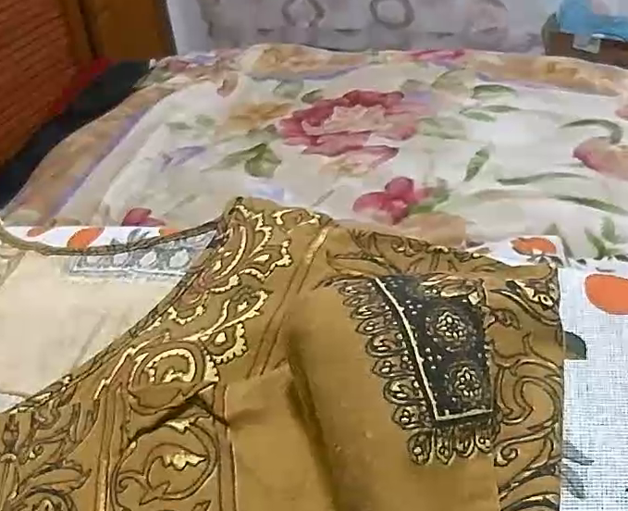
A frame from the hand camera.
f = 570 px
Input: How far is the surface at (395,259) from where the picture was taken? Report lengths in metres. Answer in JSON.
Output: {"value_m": 0.176}
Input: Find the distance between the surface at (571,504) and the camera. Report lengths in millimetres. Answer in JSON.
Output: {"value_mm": 113}
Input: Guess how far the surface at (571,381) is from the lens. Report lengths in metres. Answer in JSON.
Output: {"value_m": 0.141}
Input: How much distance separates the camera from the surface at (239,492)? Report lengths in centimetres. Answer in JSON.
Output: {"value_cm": 12.5}
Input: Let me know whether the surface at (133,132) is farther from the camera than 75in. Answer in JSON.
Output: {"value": false}
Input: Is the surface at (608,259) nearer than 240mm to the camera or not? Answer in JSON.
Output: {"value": false}
